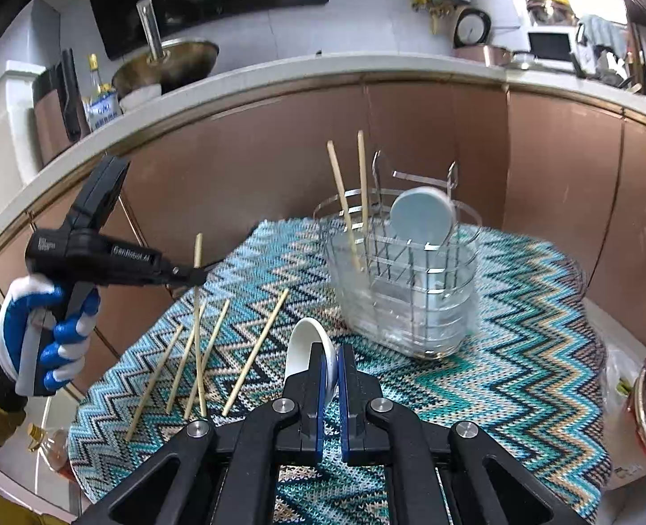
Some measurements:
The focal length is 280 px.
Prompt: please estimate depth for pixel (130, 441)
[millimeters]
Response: 208 mm

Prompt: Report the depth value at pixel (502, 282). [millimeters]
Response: 303 mm

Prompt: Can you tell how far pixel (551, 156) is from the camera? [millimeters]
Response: 632 mm

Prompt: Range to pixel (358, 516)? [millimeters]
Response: 134 mm

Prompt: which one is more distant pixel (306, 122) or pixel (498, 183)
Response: Pixel (498, 183)

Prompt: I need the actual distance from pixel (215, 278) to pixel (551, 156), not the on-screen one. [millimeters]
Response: 1039 mm

